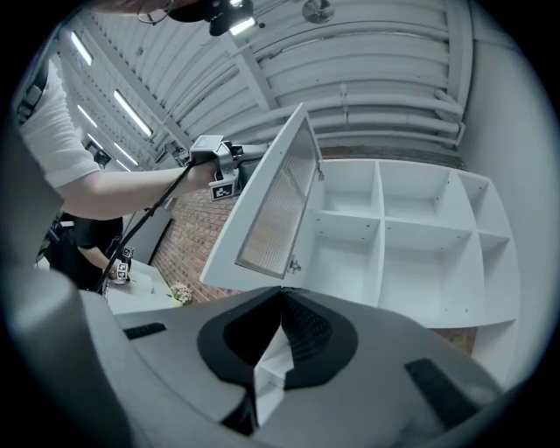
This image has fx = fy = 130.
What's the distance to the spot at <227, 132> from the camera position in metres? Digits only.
1.335
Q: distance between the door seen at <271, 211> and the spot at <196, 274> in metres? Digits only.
1.134
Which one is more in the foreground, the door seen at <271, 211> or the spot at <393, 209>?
door seen at <271, 211>
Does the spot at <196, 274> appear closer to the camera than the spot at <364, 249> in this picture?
nope
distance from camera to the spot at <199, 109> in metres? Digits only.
1.474
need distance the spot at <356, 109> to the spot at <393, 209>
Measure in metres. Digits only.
0.868
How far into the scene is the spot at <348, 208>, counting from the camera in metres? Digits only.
0.707
